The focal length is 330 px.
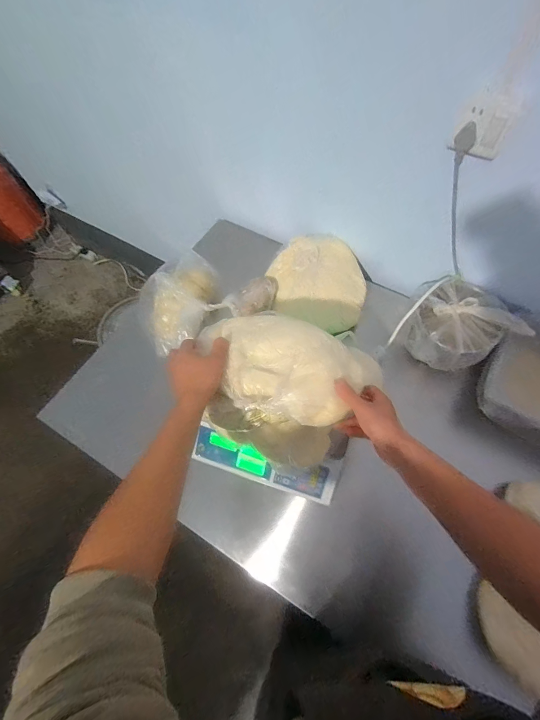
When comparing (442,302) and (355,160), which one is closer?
(442,302)

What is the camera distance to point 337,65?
0.751m

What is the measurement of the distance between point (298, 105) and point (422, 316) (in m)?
0.642

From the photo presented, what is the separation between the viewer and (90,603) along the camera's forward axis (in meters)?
0.274

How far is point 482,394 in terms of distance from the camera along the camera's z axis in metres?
0.738

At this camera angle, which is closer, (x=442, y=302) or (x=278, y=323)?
(x=278, y=323)

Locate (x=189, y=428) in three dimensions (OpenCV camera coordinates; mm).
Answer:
(-112, 98, 459)

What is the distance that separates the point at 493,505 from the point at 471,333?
18.56 inches

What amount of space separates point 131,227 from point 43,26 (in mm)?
698

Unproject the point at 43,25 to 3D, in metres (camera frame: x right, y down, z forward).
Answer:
(-0.773, -1.141, 1.203)

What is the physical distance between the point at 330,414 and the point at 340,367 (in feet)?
0.286

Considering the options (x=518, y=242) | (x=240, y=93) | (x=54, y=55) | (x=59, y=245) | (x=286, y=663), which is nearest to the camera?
(x=286, y=663)

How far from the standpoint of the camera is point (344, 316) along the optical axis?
0.828 metres

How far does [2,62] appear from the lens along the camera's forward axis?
4.703ft

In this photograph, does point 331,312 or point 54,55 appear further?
point 54,55

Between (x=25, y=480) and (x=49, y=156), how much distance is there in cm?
171.3

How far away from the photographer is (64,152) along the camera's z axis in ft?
5.317

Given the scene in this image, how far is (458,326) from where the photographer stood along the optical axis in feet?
2.423

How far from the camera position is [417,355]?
80.2 cm

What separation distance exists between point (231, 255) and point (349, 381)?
2.316 ft

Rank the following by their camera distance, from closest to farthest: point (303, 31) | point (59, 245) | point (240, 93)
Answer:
point (303, 31)
point (240, 93)
point (59, 245)

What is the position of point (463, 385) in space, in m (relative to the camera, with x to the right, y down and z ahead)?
(0.469, 0.062, 0.764)

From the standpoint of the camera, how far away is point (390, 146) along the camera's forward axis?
76.7 cm
